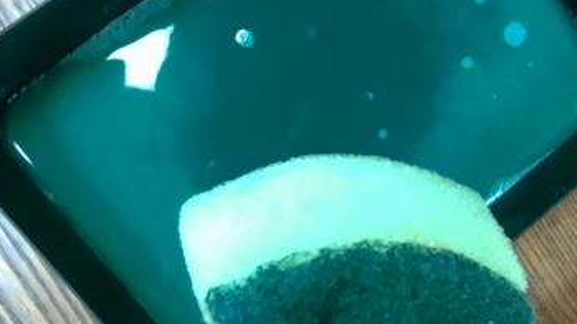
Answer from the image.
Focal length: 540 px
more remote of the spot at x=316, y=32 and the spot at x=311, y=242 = spot at x=316, y=32
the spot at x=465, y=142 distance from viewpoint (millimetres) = 262
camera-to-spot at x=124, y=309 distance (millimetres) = 228
